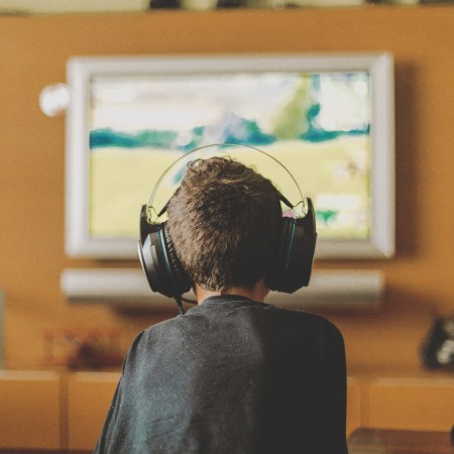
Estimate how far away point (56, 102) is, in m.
3.09
